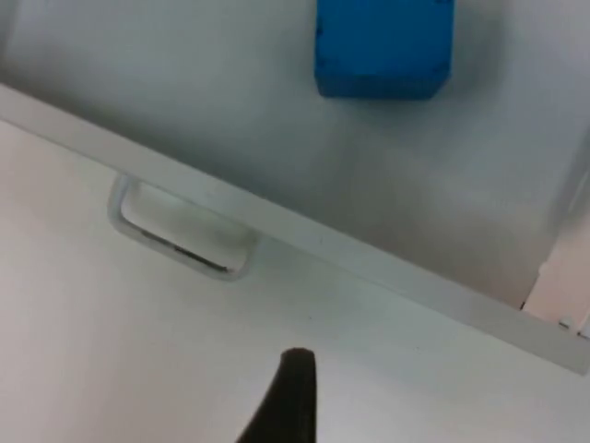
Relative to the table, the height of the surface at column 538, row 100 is 0 mm.
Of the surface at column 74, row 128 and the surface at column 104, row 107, the surface at column 74, row 128 is higher.
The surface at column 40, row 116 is 61 mm above the table.
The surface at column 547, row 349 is 58 mm above the table.
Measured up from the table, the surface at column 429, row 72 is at 54 mm.
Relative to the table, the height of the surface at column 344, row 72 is 51 mm.
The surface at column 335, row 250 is 55 mm above the table.
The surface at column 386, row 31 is 55 mm above the table.
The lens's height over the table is 264 mm.
